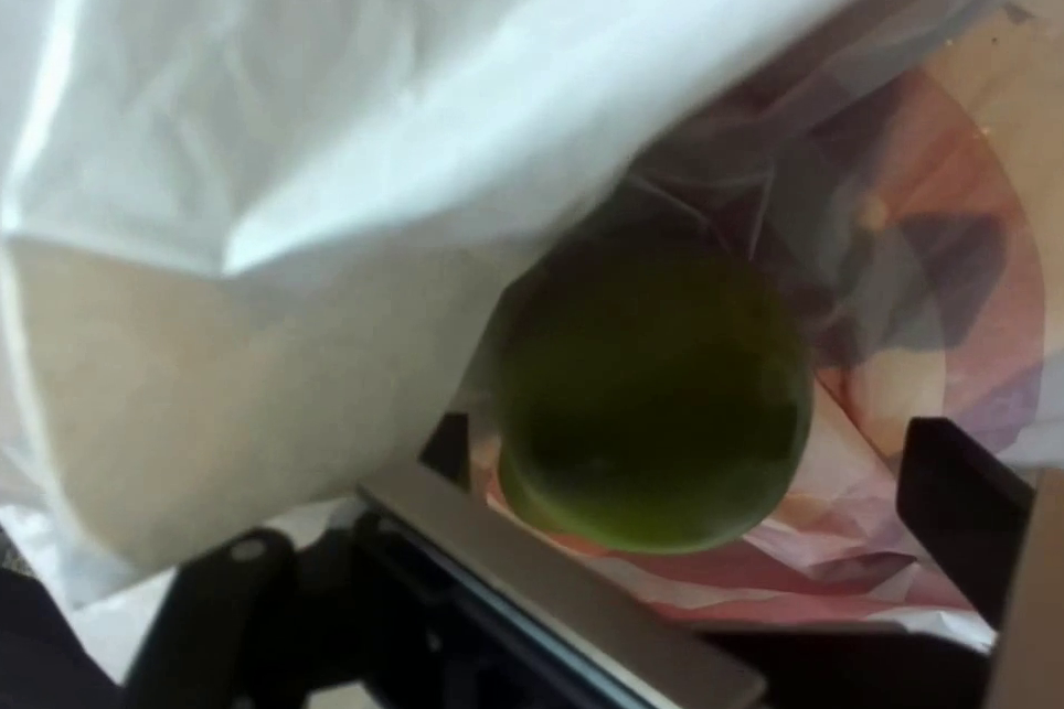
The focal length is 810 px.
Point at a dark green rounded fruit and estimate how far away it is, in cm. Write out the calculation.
Location: (653, 403)
Endpoints: (491, 385), (811, 399)
Size in pixels = sqrt((811 - 491)^2 + (399 - 385)^2) = 320 px
Actual size: about 6.1 cm
Distance from the camera = focal length * actual size / size in pixels = 810 * 6.1 / 320 = 15.4 cm
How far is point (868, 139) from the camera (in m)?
0.151
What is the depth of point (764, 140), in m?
0.150
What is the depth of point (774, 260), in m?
0.174
